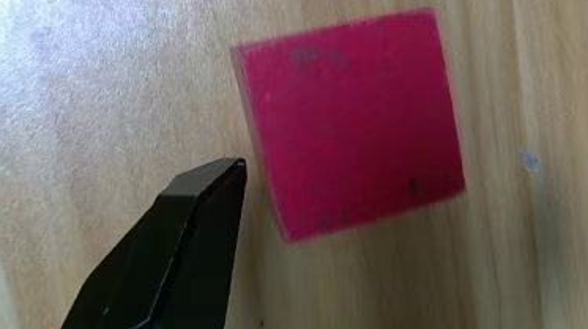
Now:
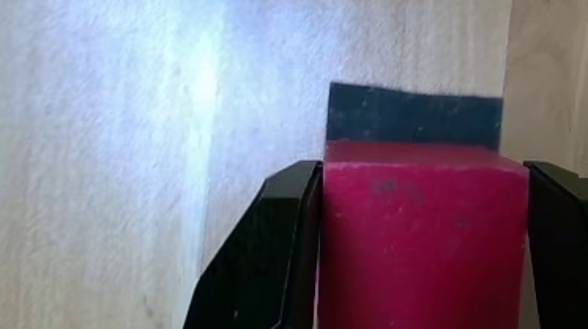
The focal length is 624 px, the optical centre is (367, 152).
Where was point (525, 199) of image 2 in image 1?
moved
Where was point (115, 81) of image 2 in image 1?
out of view
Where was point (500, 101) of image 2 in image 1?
out of view
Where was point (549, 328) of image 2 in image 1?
on the gripper
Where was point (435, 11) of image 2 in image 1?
out of view
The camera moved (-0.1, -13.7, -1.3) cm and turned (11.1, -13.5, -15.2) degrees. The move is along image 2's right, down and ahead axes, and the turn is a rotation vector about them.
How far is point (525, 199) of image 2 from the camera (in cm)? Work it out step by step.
In image 1: it moved, so can't triangulate
Estimated depth ≈ 13.1 cm
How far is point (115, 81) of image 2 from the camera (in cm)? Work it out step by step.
In image 1: out of view, so can't triangulate
Estimated depth ≈ 18.4 cm
